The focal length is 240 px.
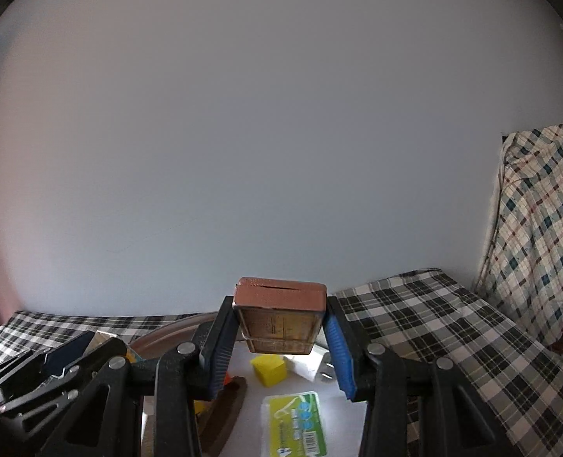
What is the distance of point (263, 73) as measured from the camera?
311 mm

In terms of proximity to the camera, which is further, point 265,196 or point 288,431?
point 265,196

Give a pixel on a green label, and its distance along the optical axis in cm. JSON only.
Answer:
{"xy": [296, 430], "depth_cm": 13.9}

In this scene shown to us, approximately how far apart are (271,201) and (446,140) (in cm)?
35.5

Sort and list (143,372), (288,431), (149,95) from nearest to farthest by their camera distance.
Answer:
(143,372) < (288,431) < (149,95)

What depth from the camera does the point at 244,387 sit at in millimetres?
208

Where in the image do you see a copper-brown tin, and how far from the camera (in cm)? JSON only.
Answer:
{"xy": [280, 313], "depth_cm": 10.0}

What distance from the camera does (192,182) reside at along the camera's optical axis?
0.35 meters

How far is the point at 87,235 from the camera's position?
13.69 inches

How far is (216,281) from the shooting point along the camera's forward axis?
38.5cm

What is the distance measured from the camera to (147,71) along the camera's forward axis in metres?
0.29

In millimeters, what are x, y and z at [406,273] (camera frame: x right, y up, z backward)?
(245, -85, -418)

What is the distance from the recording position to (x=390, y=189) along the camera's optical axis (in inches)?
14.68

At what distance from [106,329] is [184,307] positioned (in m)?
0.17

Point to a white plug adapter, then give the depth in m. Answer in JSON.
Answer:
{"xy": [316, 364], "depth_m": 0.212}

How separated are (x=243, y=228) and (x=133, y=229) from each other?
0.19 m

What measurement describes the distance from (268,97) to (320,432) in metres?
0.41

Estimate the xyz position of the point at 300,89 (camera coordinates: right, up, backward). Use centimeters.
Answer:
(3.0, 21.3, -32.2)

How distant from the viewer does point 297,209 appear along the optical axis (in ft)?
1.21

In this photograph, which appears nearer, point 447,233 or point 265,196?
point 265,196

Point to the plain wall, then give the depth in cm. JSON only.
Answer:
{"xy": [257, 148], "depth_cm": 34.1}
